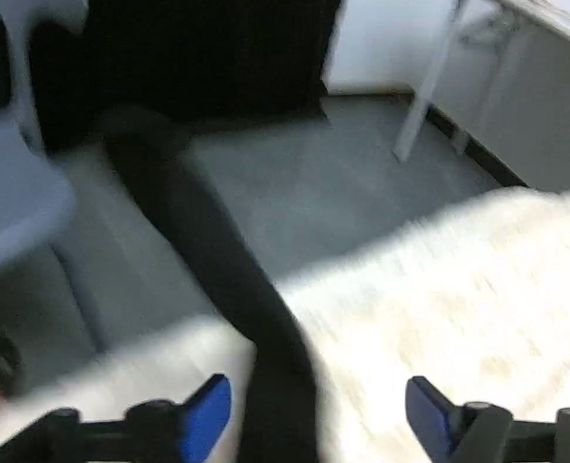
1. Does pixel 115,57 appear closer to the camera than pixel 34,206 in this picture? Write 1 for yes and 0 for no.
0
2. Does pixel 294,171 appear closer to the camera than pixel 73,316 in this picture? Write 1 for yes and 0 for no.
0
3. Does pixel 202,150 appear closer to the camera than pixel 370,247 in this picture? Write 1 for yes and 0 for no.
0
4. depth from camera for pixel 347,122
Approximately 1.72 meters.
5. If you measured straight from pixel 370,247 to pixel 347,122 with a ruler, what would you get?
Approximately 0.69 meters.
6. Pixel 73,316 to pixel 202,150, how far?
Approximately 0.73 meters.
